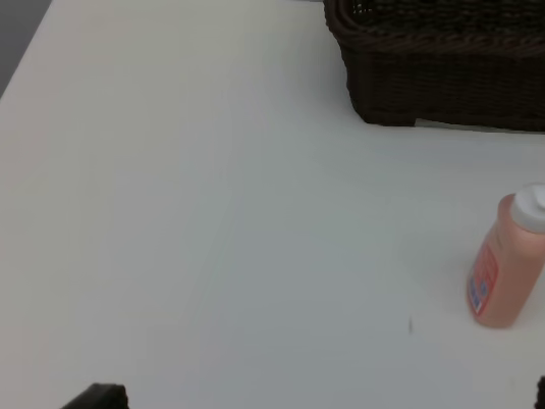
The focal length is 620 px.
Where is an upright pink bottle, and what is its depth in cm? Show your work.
Location: (513, 265)
Edges: (483, 241), (543, 267)
Apparent size = √((543 − 483)² + (267 − 241)²) = 65 px
Physical size ≈ 3.9 cm
Distance from the camera = focal length × physical size ÷ apparent size = 620 × 3.9 ÷ 65 = 37.2 cm
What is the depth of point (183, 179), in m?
0.491
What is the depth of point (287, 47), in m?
0.601
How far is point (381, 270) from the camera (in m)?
0.440
